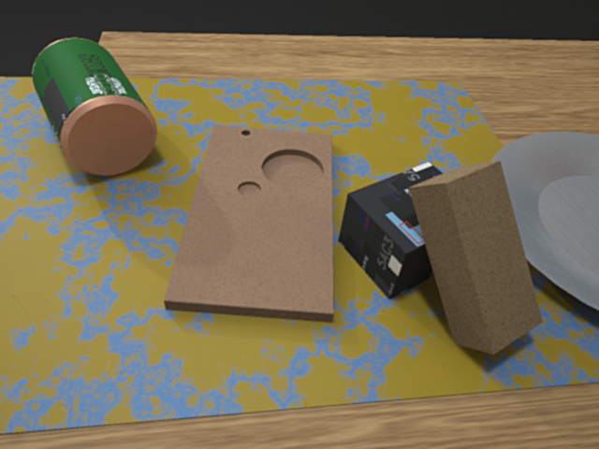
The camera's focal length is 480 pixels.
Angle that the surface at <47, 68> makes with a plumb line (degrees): 49 degrees
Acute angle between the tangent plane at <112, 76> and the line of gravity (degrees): 60 degrees
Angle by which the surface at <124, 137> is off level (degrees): 90 degrees
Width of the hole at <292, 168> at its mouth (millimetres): 54 mm
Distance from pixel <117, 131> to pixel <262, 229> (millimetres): 138 mm
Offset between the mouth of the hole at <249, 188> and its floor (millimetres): 4 mm
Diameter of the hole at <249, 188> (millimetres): 19 mm
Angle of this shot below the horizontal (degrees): 46 degrees
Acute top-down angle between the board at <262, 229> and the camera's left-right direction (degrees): 88 degrees
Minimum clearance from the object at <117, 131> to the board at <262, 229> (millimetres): 42 mm
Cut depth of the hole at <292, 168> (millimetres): 7 mm
